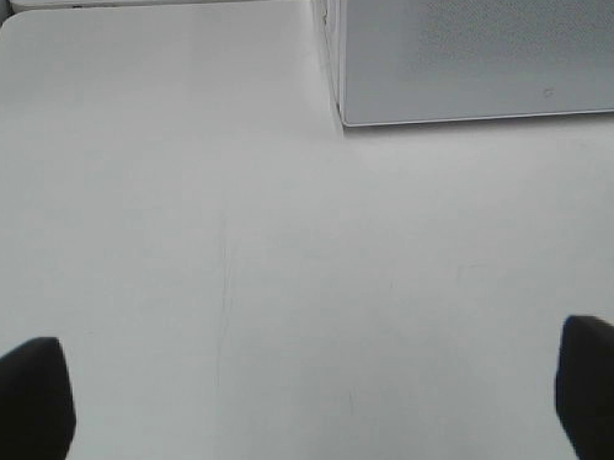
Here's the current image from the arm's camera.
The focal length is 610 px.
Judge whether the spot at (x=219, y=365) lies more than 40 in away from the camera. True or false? False.
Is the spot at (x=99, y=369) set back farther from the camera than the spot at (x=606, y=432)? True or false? True.
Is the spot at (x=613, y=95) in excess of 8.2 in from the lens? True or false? True.
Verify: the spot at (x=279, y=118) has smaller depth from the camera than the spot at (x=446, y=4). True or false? False.
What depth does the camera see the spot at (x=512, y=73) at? About 19.5 in from the camera.
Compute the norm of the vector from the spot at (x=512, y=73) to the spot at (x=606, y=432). About 17.3 in apart.
